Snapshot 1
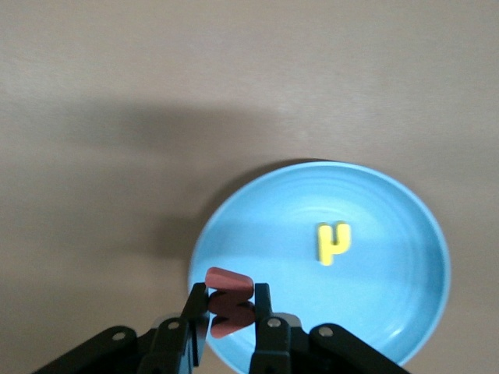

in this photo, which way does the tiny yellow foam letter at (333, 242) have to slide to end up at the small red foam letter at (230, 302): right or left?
left
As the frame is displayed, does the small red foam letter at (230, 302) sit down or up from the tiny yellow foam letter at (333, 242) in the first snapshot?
down
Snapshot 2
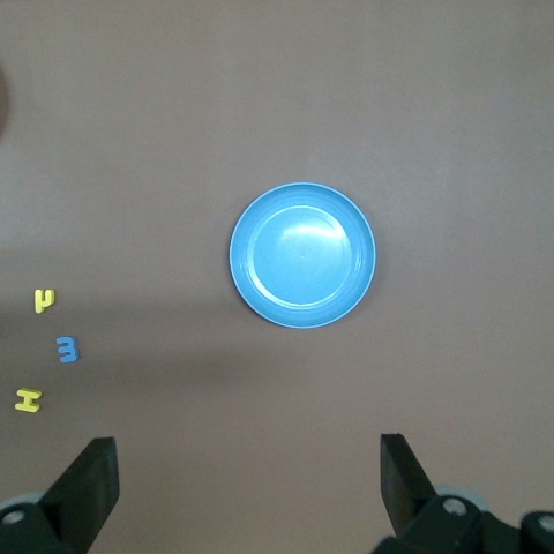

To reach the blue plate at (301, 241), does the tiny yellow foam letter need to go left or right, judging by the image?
right
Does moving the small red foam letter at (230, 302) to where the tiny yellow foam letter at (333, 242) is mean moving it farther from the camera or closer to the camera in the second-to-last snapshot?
farther
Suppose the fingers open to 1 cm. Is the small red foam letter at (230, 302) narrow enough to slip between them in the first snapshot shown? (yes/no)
No.
